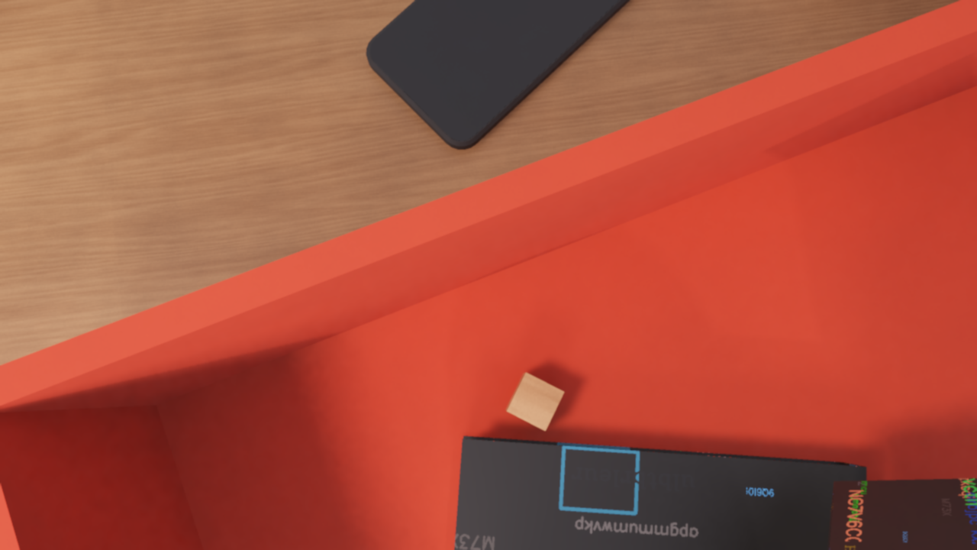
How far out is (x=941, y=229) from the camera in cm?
34.3

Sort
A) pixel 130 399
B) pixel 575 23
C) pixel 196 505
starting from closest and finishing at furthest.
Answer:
1. pixel 130 399
2. pixel 196 505
3. pixel 575 23

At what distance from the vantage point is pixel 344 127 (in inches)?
13.78

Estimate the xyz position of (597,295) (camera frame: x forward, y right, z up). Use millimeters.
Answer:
(337, 48, -9)

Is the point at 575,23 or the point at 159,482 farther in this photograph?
the point at 575,23

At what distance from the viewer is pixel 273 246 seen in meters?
0.341

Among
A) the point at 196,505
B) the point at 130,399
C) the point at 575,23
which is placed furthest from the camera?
the point at 575,23

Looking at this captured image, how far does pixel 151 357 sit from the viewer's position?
22.7cm

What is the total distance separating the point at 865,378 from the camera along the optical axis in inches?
13.10

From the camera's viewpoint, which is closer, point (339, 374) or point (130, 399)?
point (130, 399)

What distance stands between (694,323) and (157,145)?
0.257 m

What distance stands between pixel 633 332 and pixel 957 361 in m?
0.144

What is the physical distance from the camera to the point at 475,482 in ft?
0.995

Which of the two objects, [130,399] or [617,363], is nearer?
[130,399]

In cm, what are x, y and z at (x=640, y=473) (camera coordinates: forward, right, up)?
(30.5, 6.1, -8.0)

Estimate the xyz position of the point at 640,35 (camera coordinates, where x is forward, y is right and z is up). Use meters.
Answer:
(0.359, 0.072, 0.114)

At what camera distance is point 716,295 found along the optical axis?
33.7 centimetres

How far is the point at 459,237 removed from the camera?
0.765 ft

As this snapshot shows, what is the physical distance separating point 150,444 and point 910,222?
0.344 metres

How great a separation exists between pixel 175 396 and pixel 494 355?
139 millimetres

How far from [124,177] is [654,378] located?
0.839 feet

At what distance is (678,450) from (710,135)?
0.154 meters

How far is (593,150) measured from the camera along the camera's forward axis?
0.739 feet
